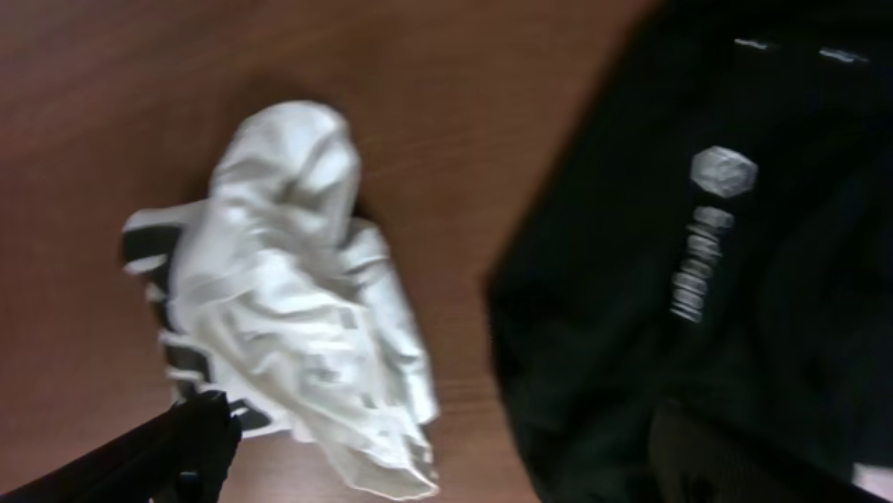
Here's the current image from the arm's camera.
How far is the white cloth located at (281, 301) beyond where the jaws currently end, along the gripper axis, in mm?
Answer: Something like 152 mm.
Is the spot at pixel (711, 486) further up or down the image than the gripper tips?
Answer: The spot at pixel (711, 486) is further down in the image.
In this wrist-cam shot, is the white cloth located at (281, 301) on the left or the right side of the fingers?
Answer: The answer is left.
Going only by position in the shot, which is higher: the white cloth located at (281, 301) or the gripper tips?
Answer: In the shot, the white cloth located at (281, 301) appears higher than the gripper tips.
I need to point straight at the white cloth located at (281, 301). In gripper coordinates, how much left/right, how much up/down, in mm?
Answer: In the tool frame, pointing the fingers straight at the white cloth located at (281, 301) calls for a shift of 94 mm to the left and 63 mm down.
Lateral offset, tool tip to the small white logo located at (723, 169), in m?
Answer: Close to 0.148 m to the right.
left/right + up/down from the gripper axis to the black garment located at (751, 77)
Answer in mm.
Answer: Move 153 mm to the right and 57 mm up.
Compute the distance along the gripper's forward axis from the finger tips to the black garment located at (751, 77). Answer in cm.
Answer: Looks like 16.8 cm.
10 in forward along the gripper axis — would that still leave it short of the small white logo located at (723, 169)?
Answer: no
